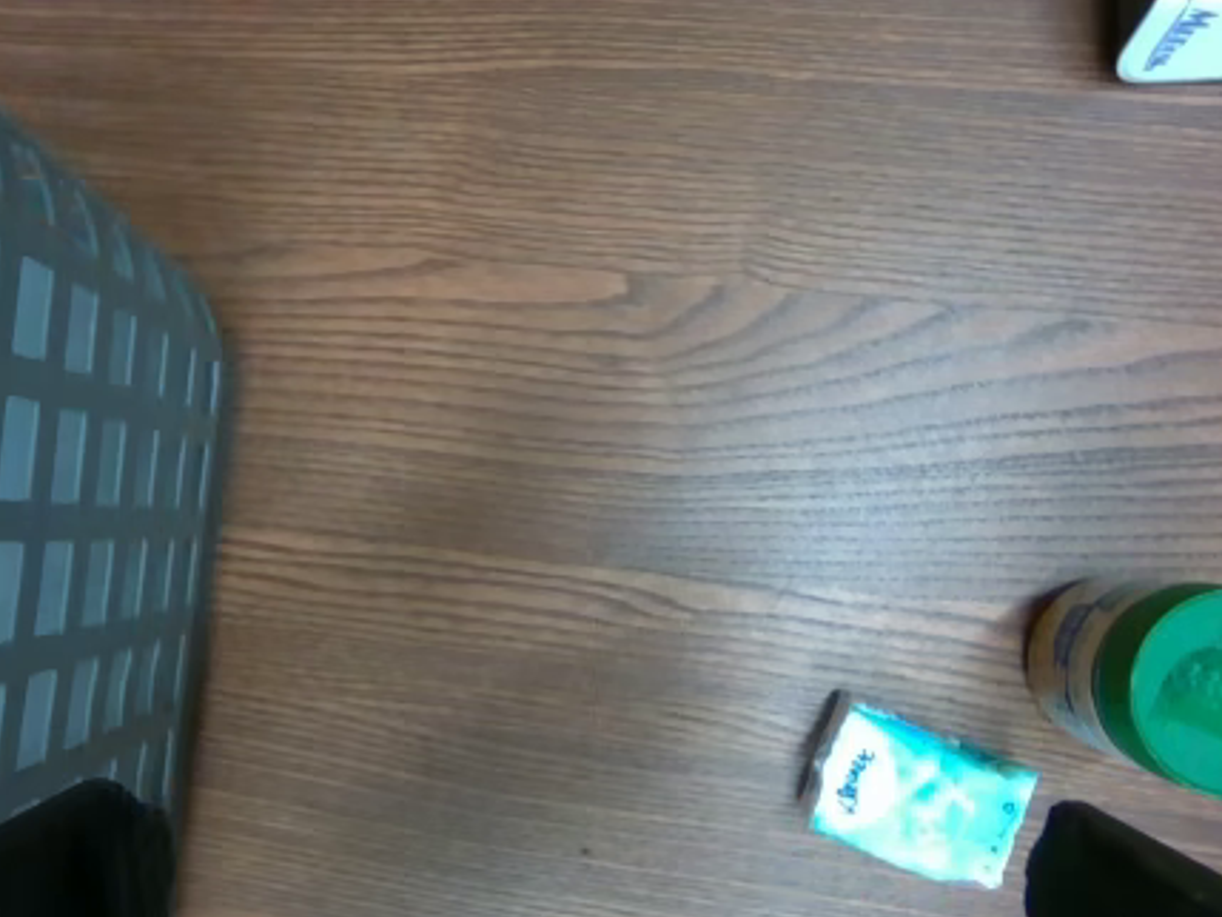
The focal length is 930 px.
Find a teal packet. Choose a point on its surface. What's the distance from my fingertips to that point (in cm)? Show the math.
Where the fingertips would meet: pixel (581, 840), depth ~ 9.5 cm
Teal packet: pixel (912, 795), depth ~ 34.3 cm
Forward = object depth - fingertip depth = 34.3 - 9.5 = 24.8 cm
Right of the fingertips ~ 12.1 cm
Down from the fingertips ~ 7.2 cm
Straight-line distance = sqrt(forward**2 + right**2 + down**2) = sqrt(24.8**2 + 12.1**2 + 7.2**2) = 28.5 cm
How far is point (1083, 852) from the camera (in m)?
0.085
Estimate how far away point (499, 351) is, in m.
0.389
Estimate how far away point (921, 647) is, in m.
0.372
